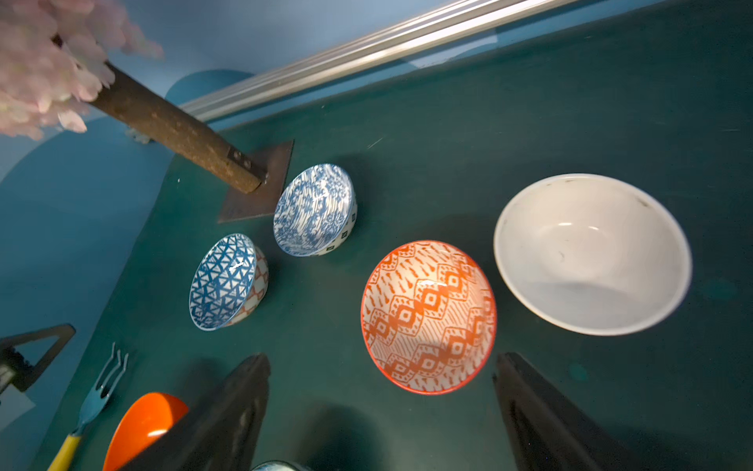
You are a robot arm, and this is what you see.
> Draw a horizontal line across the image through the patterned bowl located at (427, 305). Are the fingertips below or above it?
below
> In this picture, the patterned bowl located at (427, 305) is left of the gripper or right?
right
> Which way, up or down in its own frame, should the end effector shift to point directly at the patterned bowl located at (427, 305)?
down
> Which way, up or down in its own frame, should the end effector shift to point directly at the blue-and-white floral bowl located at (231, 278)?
down
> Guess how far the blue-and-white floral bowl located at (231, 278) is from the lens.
38.1 centimetres
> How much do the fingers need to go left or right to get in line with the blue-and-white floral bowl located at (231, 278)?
left 21.5 centimetres
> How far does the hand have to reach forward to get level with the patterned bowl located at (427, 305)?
14.9 centimetres
